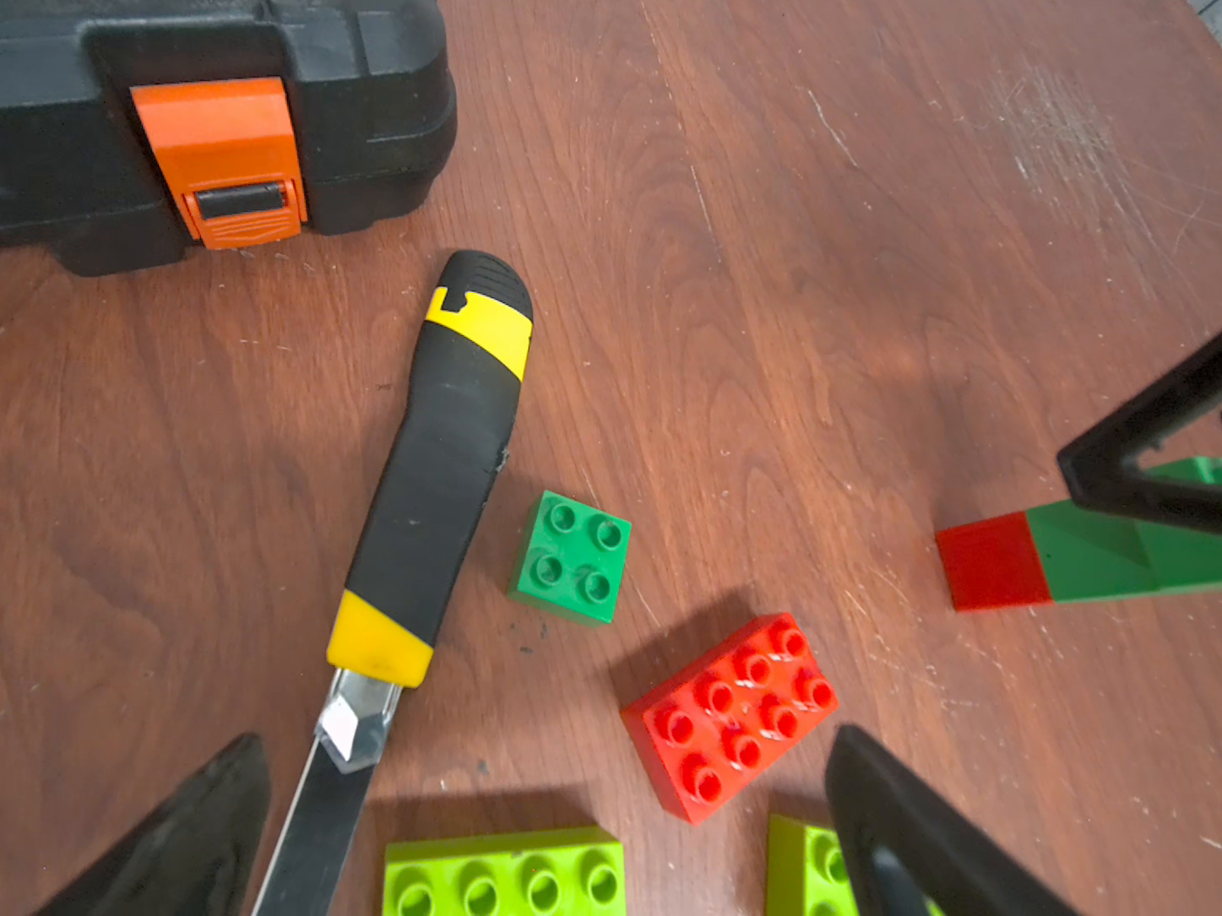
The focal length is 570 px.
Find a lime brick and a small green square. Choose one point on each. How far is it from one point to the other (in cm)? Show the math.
Lime brick: at (506, 873), depth ≈ 14.7 cm
Small green square: at (572, 557), depth ≈ 17.9 cm
Offset across the image ≈ 7.2 cm
Depth offset = 17.9 - 14.7 = 3.2 cm
Distance = sqrt(offset across the image^2 + depth offset^2) = sqrt(7.2^2 + 3.2^2) = 7.9 cm
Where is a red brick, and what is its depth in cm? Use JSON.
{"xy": [728, 714], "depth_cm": 17.3}
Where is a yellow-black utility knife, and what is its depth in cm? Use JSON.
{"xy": [448, 463], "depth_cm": 18.2}
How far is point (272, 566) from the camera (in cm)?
17.4
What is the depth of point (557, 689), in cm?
18.4
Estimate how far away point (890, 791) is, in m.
0.077
